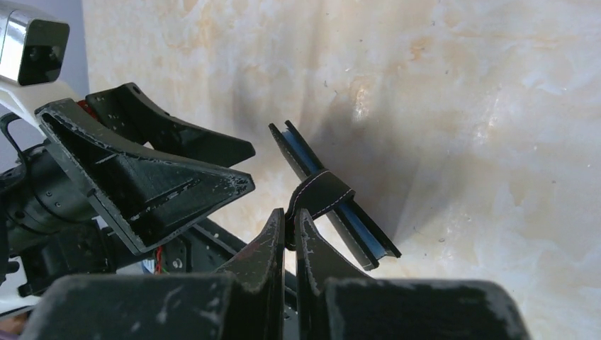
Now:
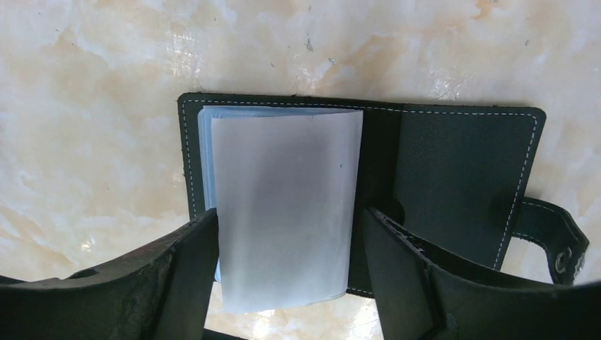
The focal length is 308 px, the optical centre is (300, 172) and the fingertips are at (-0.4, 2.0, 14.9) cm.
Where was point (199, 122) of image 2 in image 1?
[284, 136]
